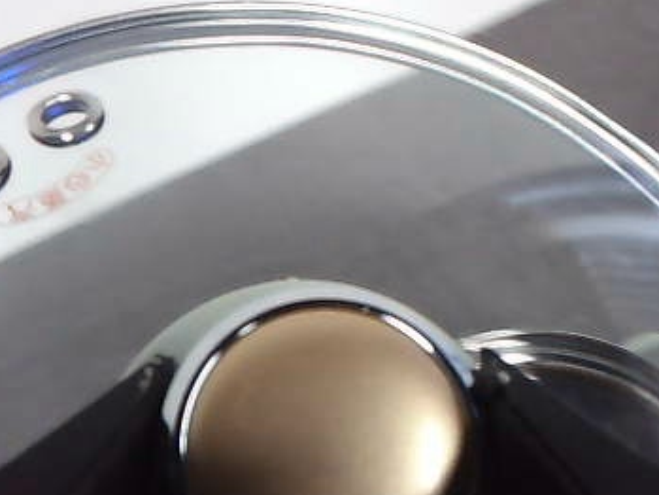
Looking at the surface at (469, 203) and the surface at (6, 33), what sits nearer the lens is the surface at (469, 203).
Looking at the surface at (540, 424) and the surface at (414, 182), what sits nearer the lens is the surface at (540, 424).
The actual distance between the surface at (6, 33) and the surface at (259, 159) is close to 25 in.
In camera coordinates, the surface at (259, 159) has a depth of 7 in.
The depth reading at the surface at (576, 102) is 8 in.
